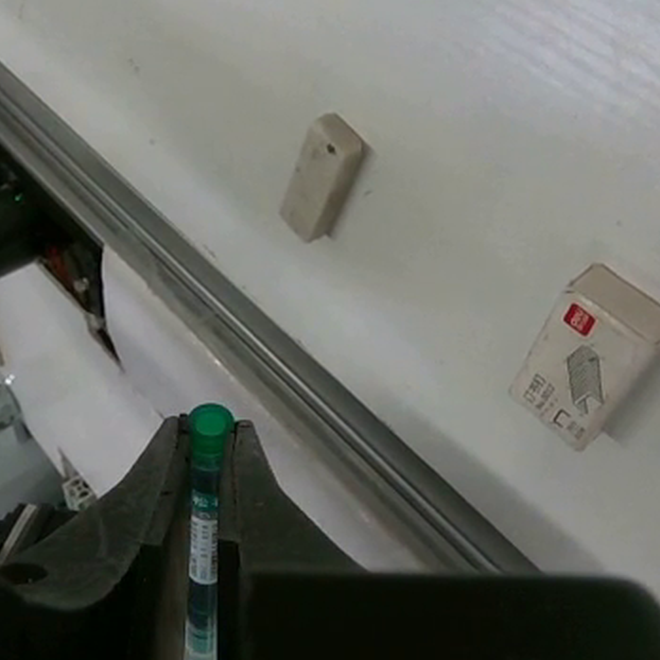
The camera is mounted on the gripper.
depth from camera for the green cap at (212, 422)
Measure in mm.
134 mm or so.
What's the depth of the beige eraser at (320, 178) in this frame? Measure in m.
Depth: 0.288 m.
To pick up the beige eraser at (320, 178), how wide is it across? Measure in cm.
2.4 cm or so.
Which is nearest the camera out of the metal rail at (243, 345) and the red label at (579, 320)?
The nearer one is the red label.
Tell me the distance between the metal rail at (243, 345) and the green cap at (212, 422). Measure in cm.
approx 30.3 cm
